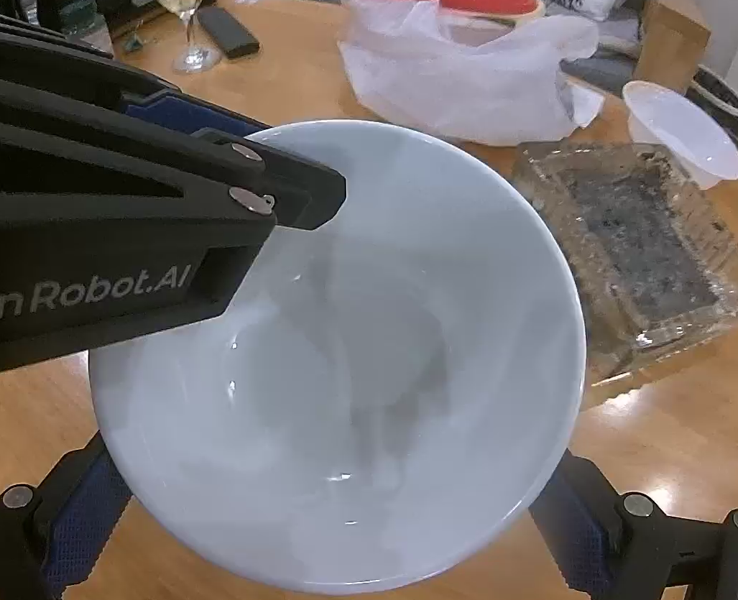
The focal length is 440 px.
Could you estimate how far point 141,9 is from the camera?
1.398 feet

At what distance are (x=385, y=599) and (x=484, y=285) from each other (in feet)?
0.45

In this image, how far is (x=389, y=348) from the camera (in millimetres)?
137

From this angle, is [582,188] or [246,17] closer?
[582,188]

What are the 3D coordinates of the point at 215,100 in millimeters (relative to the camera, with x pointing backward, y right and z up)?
(-341, -131, 174)

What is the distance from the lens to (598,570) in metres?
0.06

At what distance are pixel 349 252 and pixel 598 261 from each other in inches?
5.71

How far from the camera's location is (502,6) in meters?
0.26

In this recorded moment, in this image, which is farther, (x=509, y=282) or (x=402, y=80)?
(x=402, y=80)

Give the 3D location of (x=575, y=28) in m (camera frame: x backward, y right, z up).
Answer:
(-0.213, 0.131, 0.163)

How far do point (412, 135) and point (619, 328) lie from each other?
6.00 inches

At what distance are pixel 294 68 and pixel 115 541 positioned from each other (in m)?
0.40

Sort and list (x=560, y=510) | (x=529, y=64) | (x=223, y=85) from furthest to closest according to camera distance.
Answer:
(x=223, y=85) → (x=529, y=64) → (x=560, y=510)

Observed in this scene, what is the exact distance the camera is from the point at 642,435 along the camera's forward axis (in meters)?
0.20

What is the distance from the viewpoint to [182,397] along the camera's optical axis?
0.11m

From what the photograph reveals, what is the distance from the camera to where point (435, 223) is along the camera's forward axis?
13.1cm

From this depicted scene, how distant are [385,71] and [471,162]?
0.656ft

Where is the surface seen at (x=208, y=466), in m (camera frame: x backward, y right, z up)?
(-0.099, -0.039, -0.042)

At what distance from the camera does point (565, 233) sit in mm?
232

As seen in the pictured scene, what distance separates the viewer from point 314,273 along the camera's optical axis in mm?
140

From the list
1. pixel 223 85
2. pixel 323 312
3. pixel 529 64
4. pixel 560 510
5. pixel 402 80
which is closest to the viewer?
pixel 560 510

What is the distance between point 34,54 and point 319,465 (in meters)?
0.13
